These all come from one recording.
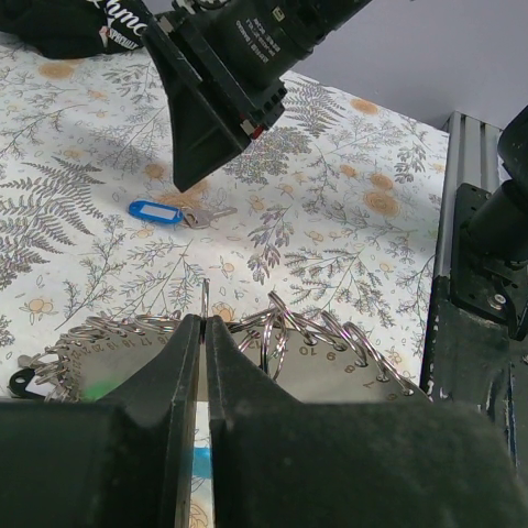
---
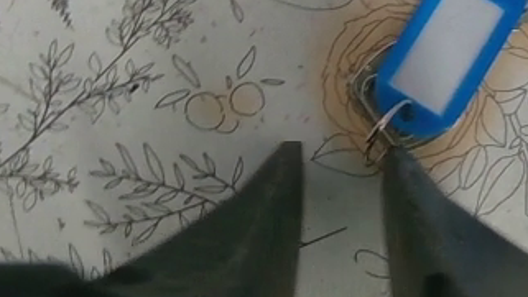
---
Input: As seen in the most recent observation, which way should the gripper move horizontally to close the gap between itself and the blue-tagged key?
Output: Right.
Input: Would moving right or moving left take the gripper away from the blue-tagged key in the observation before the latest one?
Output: Right.
